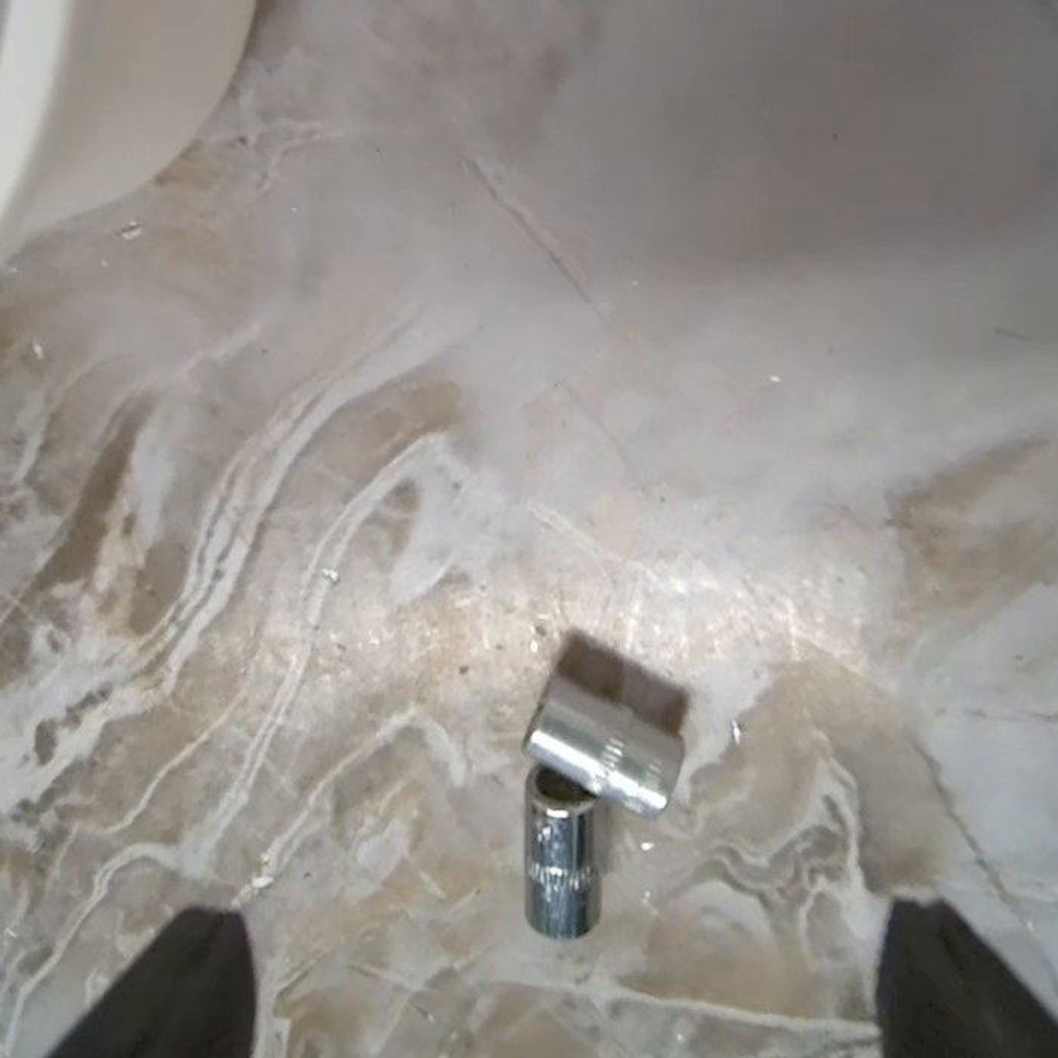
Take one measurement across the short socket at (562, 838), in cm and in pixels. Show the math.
Real size ≈ 2.7 cm
Opposite edges: (562, 775), (562, 938)
Size in pixels = 938 - 775 = 163 px
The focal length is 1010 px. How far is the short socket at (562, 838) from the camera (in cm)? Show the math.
Distance from the camera = focal length × real size / size in pixels = 1010 × 2.7 / 163 = 16.7 cm
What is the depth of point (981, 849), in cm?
17.0
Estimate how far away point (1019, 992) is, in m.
0.081
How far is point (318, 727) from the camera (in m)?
0.186
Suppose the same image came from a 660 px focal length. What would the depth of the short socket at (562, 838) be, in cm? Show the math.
Distance from the camera = focal length × real size / size in pixels = 660 × 2.7 / 163 = 10.9 cm
